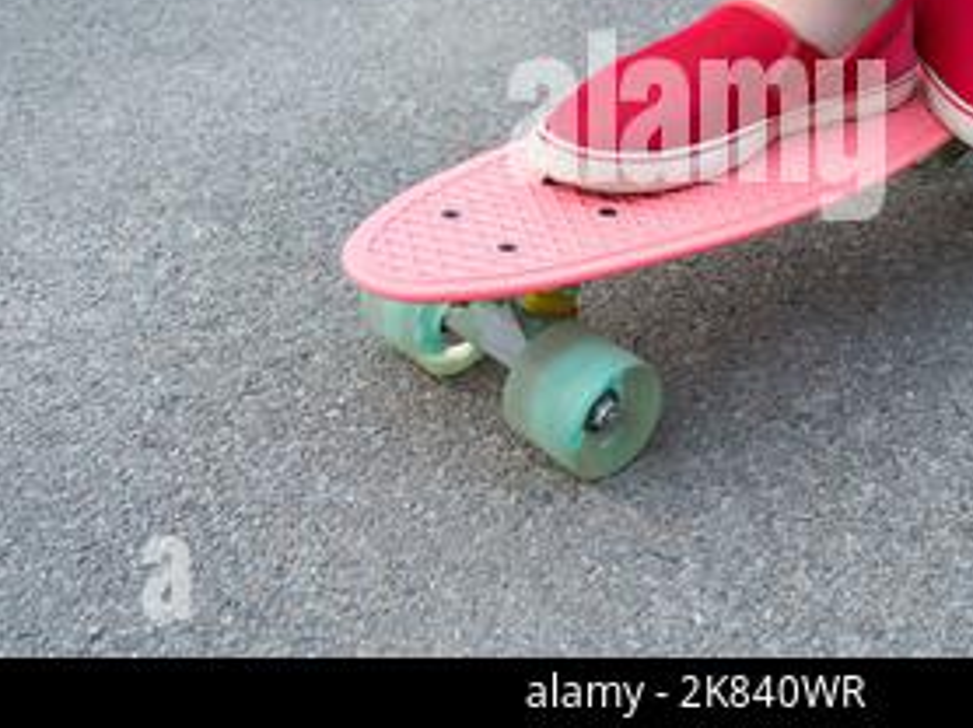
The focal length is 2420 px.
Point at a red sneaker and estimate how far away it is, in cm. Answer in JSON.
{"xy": [719, 99], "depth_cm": 141.1}
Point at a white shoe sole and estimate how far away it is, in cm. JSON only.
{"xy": [701, 152], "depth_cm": 140.6}
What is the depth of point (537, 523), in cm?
131.1
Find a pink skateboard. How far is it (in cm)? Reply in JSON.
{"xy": [568, 239], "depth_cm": 135.7}
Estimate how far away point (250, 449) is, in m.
1.350
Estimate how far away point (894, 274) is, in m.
1.525
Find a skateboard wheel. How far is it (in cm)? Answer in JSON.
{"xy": [582, 400], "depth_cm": 131.0}
